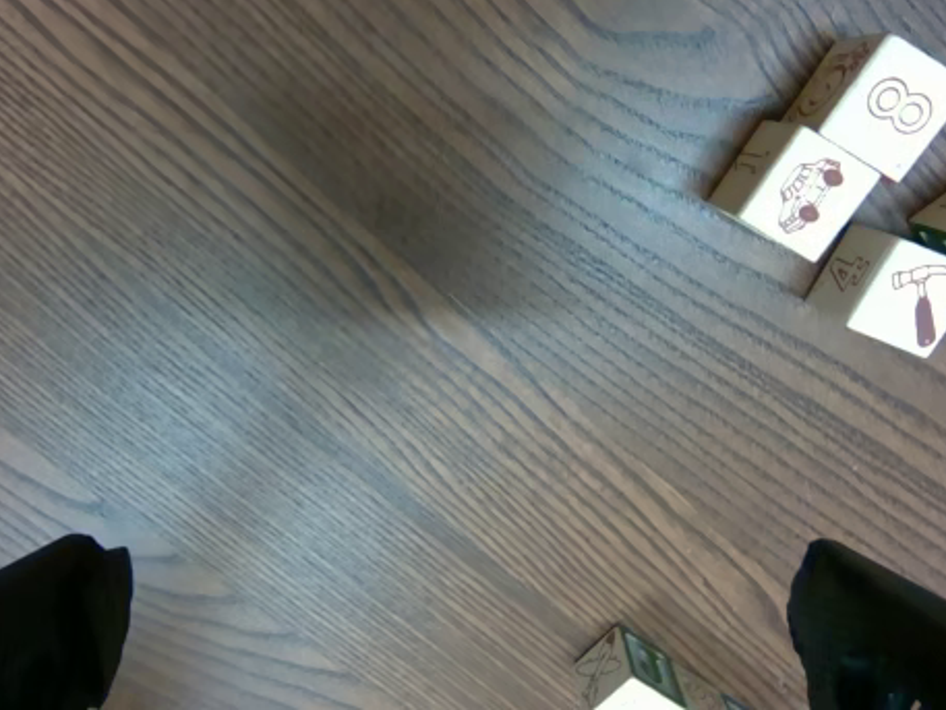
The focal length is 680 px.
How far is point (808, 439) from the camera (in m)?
0.26
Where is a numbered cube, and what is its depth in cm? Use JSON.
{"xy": [882, 96], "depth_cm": 18.5}
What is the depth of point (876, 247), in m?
0.21
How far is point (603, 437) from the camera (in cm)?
25.9
